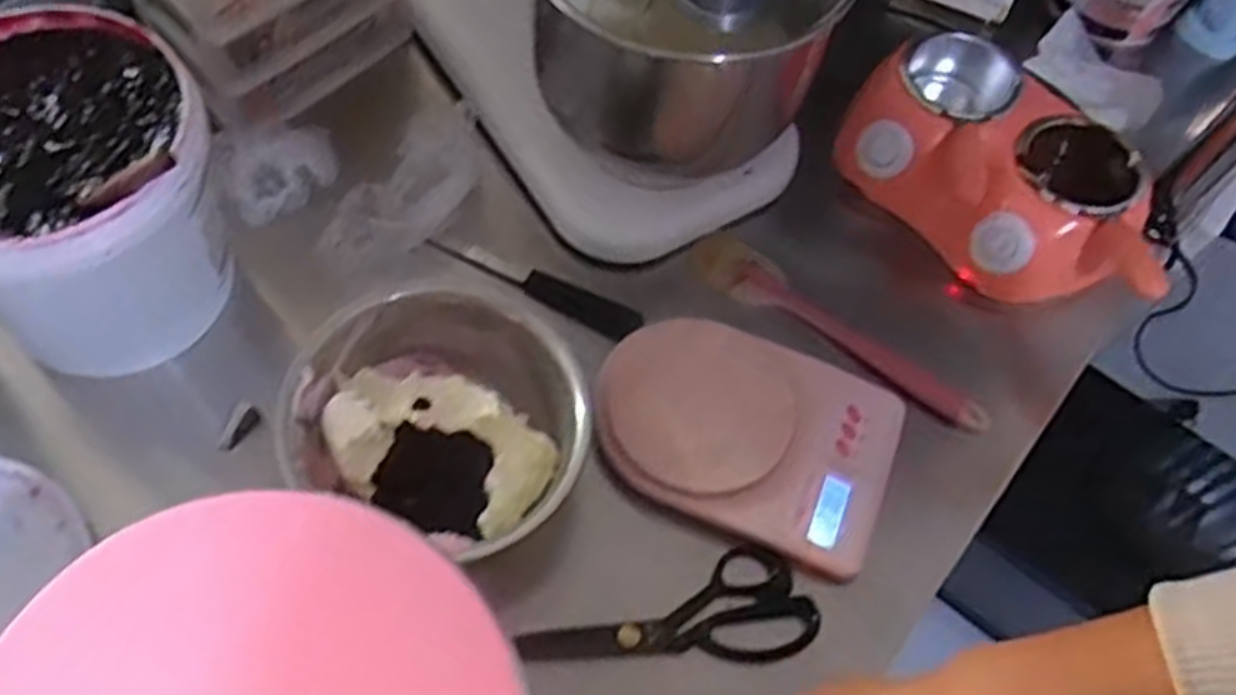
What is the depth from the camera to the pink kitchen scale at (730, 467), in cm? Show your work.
Edge pixels: (599, 370), (885, 495)
Actual size parallel to the image plane ≈ 22.3 cm
Size in pixels = √((885 - 599)² + (495 - 370)²) = 312 px
Focal length ≈ 1000 px
Distance = focal length × actual size / size in pixels = 1000 × 22.3 / 312 = 71.5 cm
